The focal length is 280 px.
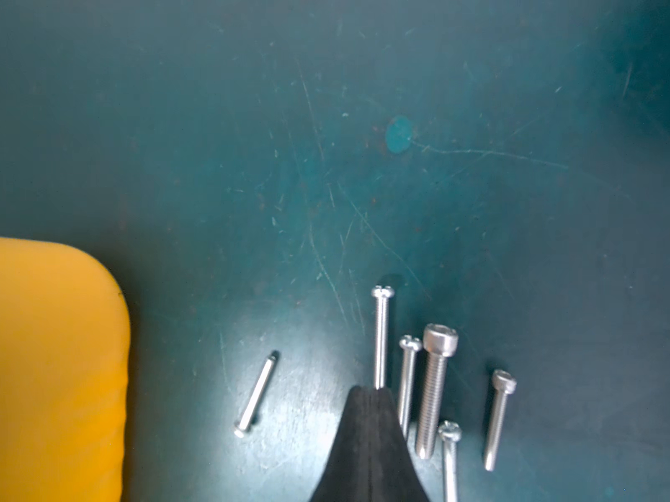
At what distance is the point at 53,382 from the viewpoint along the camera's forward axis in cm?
10.5

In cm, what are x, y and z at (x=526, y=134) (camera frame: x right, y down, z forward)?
(7.9, -4.5, 11.0)

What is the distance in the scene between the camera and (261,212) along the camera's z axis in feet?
0.44

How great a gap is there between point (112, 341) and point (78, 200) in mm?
76

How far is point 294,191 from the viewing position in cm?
13.0

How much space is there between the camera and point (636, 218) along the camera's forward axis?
100 millimetres

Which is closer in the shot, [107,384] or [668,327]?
[668,327]

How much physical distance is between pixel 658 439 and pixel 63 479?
0.714ft

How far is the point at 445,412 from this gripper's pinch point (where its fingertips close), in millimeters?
43

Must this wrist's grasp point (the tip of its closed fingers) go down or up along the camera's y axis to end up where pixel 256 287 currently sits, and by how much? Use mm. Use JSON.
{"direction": "up", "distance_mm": 34}

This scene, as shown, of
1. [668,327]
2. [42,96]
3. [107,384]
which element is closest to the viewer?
[668,327]

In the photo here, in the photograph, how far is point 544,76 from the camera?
10.9 centimetres

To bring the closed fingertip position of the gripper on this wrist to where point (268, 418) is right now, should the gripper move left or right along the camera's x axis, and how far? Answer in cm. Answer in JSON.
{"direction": "left", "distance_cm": 3.7}

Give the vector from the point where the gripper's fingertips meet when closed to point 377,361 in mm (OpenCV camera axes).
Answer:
(10, -7, 21)

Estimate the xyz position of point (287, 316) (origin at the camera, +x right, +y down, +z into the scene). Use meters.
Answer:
(-0.020, 0.027, 0.129)

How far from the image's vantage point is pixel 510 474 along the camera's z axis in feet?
0.35

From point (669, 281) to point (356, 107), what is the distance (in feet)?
0.46

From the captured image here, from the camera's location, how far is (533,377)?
4.18 inches

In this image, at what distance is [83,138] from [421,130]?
0.567 feet

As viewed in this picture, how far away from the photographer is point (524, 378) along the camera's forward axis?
0.351 ft

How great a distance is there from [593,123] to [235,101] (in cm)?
15.6

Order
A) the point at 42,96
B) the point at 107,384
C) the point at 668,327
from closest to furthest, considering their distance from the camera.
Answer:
the point at 668,327 < the point at 107,384 < the point at 42,96

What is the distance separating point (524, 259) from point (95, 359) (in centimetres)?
17.6

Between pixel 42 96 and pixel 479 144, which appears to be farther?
pixel 42 96

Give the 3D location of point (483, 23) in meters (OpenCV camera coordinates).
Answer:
(0.064, -0.091, 0.115)

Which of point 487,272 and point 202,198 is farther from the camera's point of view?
point 202,198

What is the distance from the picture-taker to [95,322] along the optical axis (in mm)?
122
